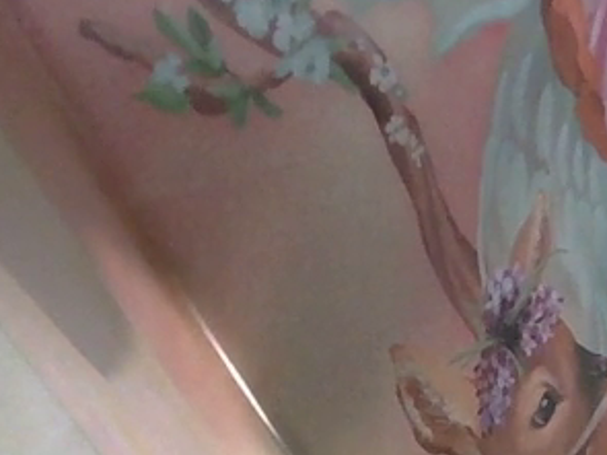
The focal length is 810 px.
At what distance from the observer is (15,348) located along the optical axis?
0.455 feet

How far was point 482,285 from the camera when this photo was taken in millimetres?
84

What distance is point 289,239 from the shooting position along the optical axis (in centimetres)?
7.3

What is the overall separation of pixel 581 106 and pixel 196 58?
0.047 metres

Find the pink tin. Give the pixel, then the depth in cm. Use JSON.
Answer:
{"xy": [322, 270], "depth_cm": 7.5}

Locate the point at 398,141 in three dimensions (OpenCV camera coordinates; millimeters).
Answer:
(9, -8, 76)

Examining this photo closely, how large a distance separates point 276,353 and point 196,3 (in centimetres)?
3.1

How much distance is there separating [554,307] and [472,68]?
29mm

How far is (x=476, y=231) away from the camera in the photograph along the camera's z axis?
8.3cm

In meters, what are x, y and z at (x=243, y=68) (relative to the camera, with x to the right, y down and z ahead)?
(-0.005, -0.013, 0.070)

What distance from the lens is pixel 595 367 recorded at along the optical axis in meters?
0.096

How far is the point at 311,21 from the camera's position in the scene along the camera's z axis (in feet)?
0.234

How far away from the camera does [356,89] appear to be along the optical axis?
0.074m

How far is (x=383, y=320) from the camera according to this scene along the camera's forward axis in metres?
0.078

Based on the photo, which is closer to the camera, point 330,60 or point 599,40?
point 330,60

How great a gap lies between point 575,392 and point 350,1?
0.171 feet

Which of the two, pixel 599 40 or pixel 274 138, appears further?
pixel 599 40
